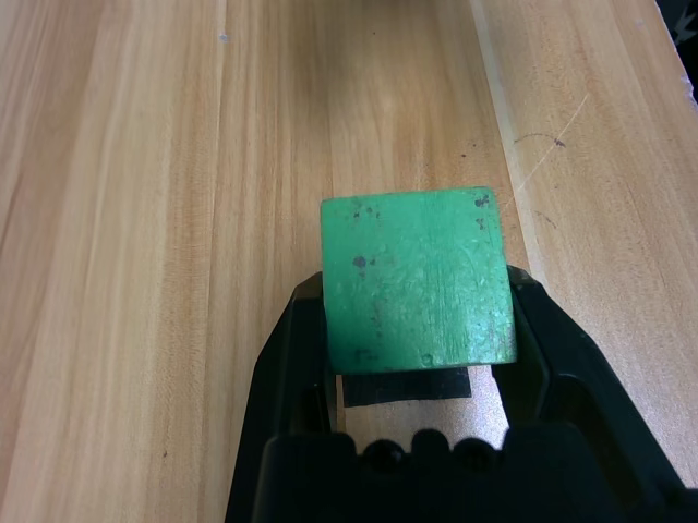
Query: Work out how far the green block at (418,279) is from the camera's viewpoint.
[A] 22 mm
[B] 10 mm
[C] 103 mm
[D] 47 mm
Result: C
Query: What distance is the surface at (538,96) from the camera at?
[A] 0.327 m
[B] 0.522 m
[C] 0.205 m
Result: C
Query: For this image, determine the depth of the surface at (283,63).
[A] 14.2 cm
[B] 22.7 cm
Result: B
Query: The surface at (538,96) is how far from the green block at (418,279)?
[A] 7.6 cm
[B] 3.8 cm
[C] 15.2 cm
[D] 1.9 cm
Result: C
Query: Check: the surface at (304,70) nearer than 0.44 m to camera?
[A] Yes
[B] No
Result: A
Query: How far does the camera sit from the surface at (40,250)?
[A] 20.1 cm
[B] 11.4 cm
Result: A
